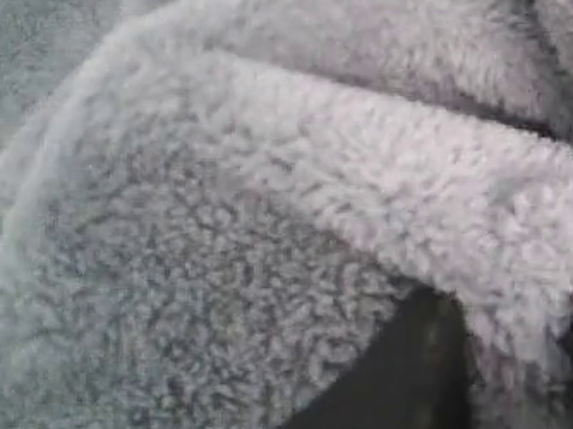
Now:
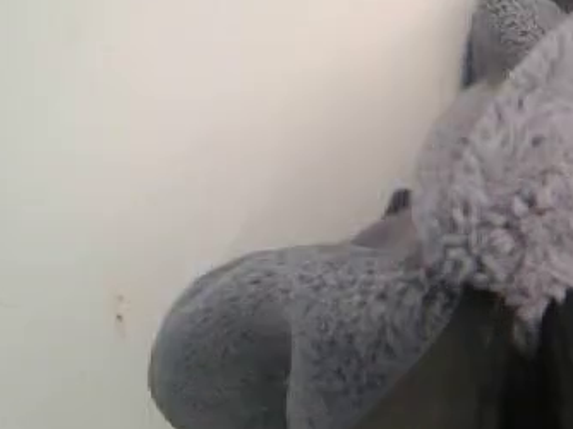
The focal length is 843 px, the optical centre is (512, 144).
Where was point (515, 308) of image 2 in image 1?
on the gripper
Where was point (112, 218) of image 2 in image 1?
out of view
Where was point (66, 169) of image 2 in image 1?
out of view
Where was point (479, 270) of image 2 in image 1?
moved
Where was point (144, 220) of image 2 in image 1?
out of view
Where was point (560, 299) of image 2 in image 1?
on the gripper
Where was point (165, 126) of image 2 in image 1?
out of view
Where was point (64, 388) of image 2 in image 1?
out of view
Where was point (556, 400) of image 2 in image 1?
on the gripper
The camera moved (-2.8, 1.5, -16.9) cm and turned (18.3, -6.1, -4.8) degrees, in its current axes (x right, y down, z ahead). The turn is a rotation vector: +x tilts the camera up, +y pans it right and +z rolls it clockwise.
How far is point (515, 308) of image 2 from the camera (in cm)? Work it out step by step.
Match in image 1: it moves with the camera, so can't triangulate
Depth by eye: about 10.7 cm
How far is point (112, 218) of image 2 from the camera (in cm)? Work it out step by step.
Match in image 1: out of view, so can't triangulate
Depth by eye: about 42.6 cm
